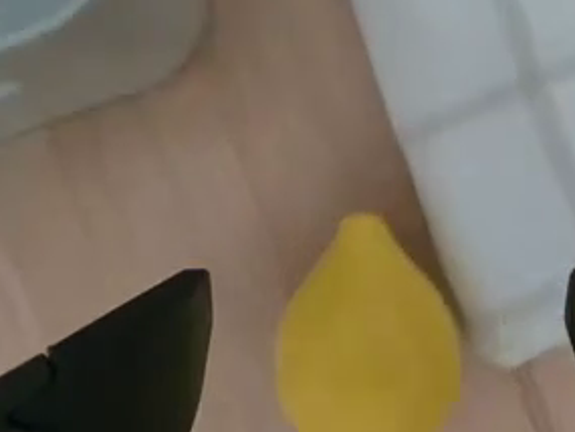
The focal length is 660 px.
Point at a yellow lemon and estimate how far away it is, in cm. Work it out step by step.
Pixel: (368, 350)
Endpoints: (288, 421), (436, 287)
Span in pixels = sqrt((436 - 288)**2 + (421 - 287)**2) = 200 px
Real span ~ 4.6 cm
Depth = focal length * real span / span in pixels = 660 * 4.6 / 200 = 15.2 cm
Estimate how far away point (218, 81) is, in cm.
17.4
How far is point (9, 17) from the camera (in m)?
0.175
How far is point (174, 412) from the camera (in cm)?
8.8
